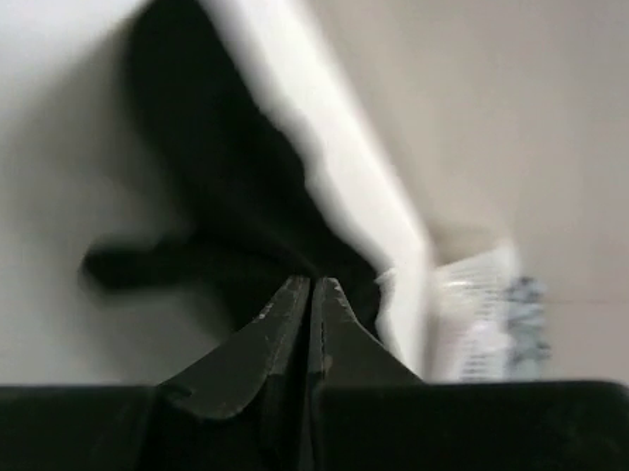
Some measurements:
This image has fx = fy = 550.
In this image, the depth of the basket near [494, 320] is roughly 753 millimeters.
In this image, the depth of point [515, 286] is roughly 921 millimeters.
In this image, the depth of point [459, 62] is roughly 551 millimeters.
